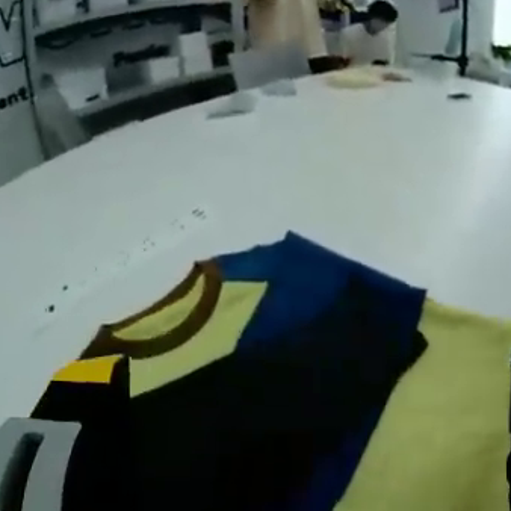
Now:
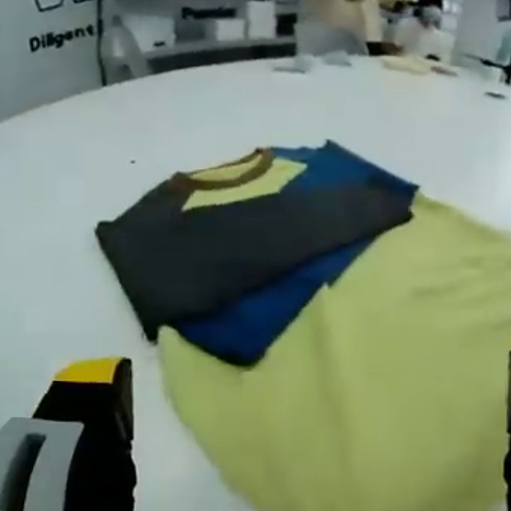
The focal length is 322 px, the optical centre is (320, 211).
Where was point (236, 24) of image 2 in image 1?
[170, 63]
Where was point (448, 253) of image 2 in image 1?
[483, 390]
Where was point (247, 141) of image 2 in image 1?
[185, 245]
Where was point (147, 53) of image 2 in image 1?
[81, 111]
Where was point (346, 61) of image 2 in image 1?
[290, 88]
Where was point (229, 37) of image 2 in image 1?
[164, 77]
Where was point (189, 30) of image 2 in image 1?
[122, 78]
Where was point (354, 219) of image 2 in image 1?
[352, 380]
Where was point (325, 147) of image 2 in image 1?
[286, 243]
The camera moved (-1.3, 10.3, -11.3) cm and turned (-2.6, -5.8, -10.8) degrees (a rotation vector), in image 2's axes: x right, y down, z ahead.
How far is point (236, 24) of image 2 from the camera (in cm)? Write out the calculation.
In image 1: (170, 63)
Lens distortion: too large to triangulate
Depth ≈ 202.0 cm
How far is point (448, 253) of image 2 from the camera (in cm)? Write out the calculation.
In image 1: (483, 390)
Lens distortion: too large to triangulate
Depth ≈ 29.4 cm
